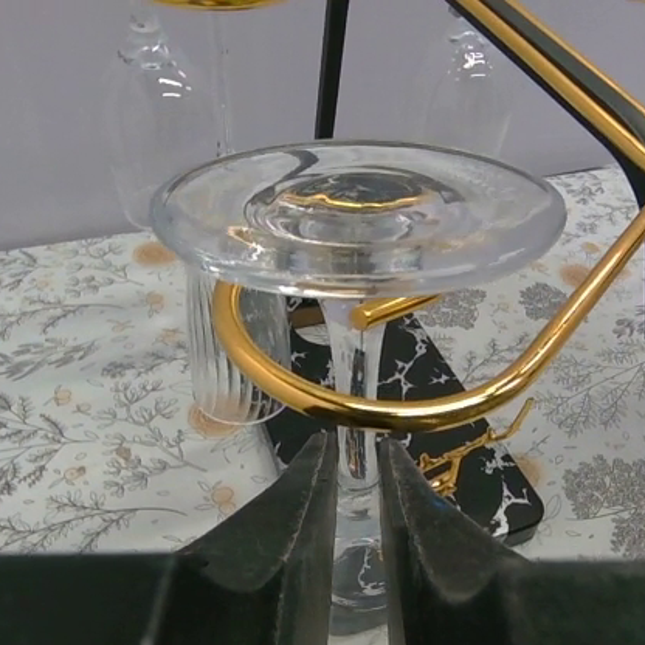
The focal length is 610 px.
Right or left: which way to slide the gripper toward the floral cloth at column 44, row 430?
Easy: left.
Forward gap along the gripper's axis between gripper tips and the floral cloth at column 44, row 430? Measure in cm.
Roughly 14.2 cm.
